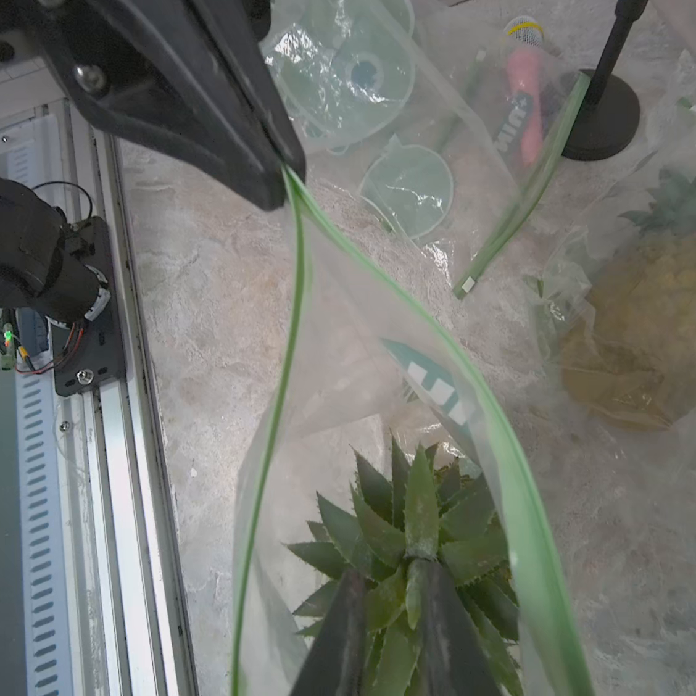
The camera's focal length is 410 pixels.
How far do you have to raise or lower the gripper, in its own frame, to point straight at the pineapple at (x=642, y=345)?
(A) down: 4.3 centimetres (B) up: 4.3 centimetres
A
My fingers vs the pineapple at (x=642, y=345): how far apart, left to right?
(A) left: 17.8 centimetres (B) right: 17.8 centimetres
B
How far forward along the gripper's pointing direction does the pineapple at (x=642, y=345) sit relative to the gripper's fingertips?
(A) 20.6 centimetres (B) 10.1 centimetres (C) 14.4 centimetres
A
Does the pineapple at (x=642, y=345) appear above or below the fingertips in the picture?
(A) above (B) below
A
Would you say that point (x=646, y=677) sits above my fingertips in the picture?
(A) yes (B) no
B
